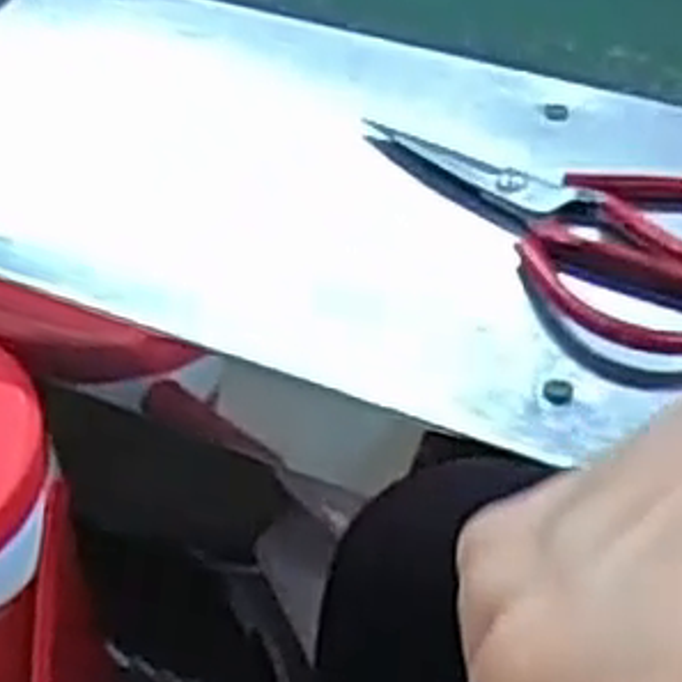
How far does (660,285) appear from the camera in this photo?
61.8cm

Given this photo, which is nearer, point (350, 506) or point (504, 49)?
point (350, 506)

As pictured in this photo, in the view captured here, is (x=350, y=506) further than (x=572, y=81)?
No

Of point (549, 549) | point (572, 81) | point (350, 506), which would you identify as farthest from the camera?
point (572, 81)

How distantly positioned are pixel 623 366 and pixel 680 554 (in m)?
0.388

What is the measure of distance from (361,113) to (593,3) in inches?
13.81

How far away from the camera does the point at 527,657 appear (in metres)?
0.207

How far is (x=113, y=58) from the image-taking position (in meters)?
0.773

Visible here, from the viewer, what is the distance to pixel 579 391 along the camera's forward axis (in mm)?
590

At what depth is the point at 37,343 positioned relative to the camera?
665 mm

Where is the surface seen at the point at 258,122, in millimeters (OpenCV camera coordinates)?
(-41, -108, 743)

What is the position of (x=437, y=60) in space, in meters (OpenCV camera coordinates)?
(0.047, -0.137, 0.737)

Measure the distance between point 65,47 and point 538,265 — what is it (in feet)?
1.003

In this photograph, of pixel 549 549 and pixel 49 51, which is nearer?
pixel 549 549

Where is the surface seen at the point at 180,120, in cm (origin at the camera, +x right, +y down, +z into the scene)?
(-8.1, -11.2, 76.0)

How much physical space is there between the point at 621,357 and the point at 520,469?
67mm

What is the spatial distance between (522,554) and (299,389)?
1.249 ft

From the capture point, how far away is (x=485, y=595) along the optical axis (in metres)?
0.220

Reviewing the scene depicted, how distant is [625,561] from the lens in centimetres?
21.2

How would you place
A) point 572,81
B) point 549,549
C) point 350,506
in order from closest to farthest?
point 549,549 → point 350,506 → point 572,81

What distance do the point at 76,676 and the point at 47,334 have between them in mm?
232

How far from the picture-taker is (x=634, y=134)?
70.6 cm

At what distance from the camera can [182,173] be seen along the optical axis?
30.21 inches
